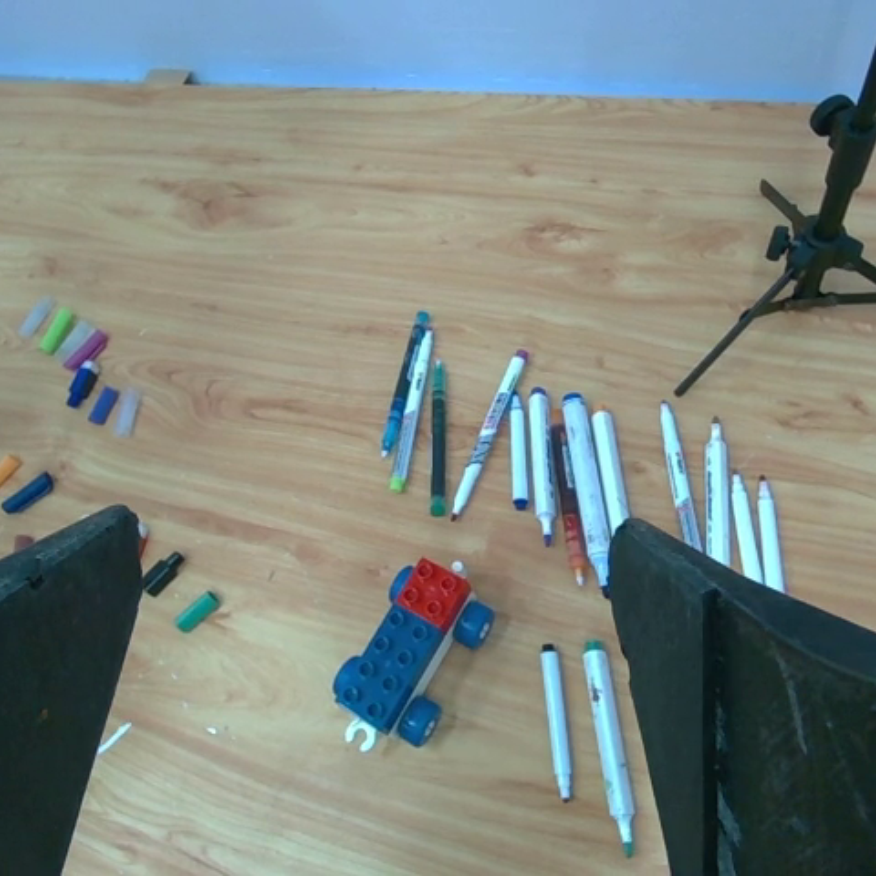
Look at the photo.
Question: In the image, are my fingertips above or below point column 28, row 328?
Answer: below

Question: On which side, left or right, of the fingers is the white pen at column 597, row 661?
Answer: right

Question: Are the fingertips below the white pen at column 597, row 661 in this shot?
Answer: no

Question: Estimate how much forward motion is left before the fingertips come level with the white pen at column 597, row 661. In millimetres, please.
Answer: 103

